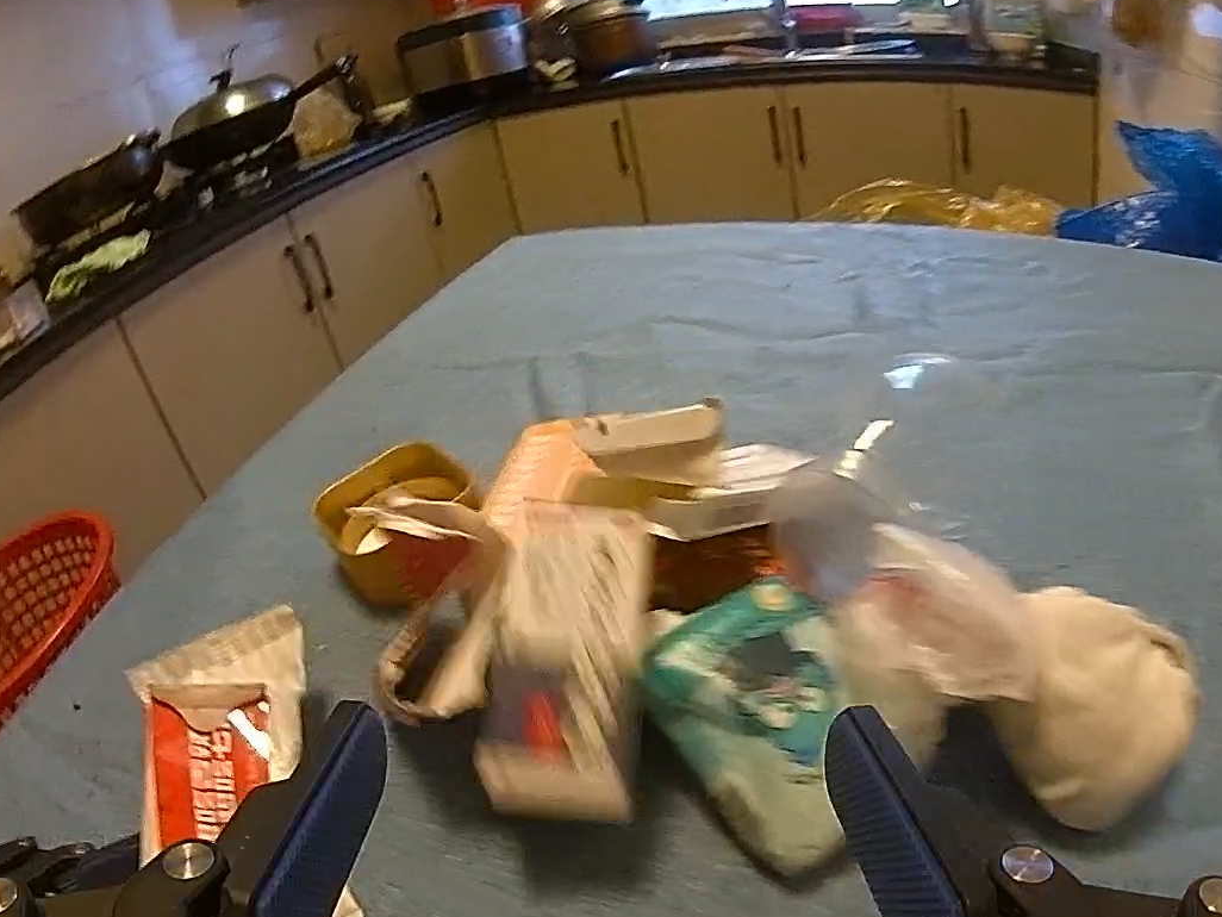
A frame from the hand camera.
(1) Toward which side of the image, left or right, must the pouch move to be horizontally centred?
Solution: right
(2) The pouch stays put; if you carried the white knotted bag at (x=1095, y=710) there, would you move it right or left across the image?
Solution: left
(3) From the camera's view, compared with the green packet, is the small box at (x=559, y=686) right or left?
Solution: left
